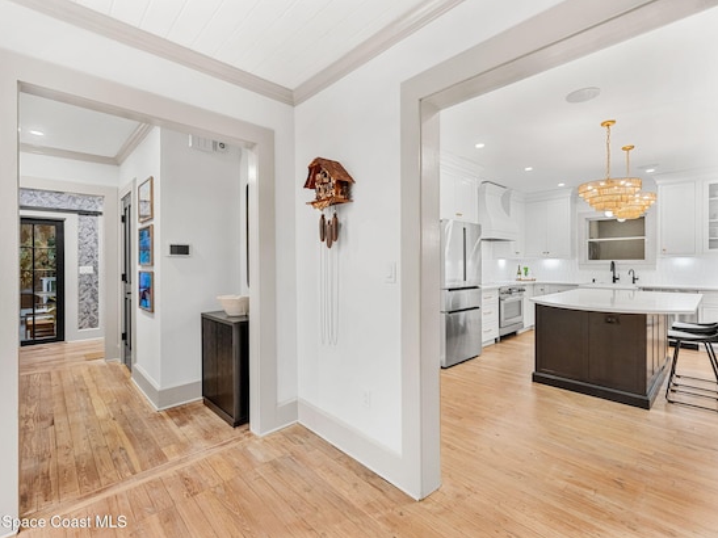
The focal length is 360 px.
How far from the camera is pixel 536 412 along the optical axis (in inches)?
122

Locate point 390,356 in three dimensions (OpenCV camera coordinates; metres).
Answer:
(0.19, 0.53, 2.20)

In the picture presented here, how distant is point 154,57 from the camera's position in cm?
223

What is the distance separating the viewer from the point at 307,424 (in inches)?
112

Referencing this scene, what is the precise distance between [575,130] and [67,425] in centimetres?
540

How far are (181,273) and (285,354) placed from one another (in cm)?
135

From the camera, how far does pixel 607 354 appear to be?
338 centimetres

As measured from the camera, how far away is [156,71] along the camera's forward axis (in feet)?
7.38

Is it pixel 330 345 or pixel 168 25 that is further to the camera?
pixel 330 345

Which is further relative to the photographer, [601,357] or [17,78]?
[601,357]

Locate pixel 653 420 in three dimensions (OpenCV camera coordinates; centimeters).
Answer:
(239, 123, 290)

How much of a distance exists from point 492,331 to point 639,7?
4.84 m

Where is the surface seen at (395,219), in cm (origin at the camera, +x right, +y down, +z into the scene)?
(22, -29, 214)

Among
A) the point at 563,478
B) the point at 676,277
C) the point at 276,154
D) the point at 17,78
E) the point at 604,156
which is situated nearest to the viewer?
the point at 17,78

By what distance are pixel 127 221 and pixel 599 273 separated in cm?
762

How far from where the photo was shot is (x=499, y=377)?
406cm

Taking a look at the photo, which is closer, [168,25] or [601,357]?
[168,25]

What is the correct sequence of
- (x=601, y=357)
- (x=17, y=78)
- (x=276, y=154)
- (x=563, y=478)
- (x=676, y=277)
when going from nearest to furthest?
(x=17, y=78)
(x=563, y=478)
(x=276, y=154)
(x=601, y=357)
(x=676, y=277)

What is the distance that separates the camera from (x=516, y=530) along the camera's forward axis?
175 centimetres

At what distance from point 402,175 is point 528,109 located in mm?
1999

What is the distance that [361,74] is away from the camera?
7.70 ft

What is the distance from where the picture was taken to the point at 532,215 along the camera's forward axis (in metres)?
7.17

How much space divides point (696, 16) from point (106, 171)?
19.5 ft
